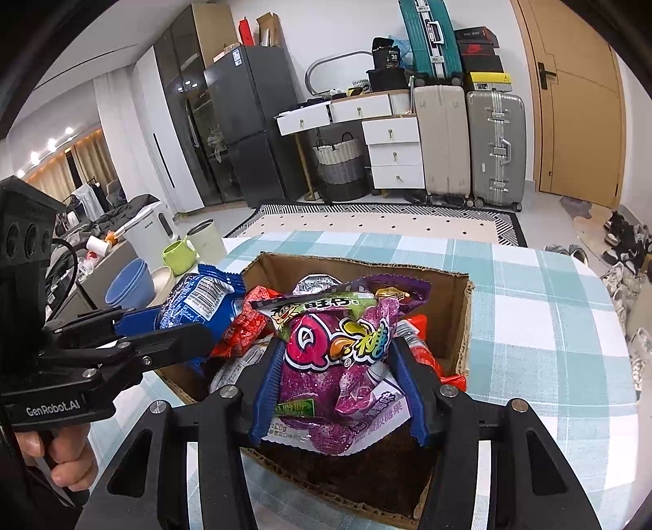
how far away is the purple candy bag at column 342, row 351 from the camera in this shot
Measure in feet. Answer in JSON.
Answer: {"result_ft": 0.3}
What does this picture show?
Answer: It shows black gripper jaws around a purple packet in an open cardboard box of snacks, on a table in a home.
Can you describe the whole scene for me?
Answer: A black gripper with blue-tipped jaws reaches towards a cardboard box of colourful snack packets on a table. Behind the table is a bright room with a dark fridge, white drawers, stacked suitcases and a wooden door. A hand holds another black gripper on the left, and shoes are piled on the right.
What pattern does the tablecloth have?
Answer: It has a checked pattern in pale blue-green and white.
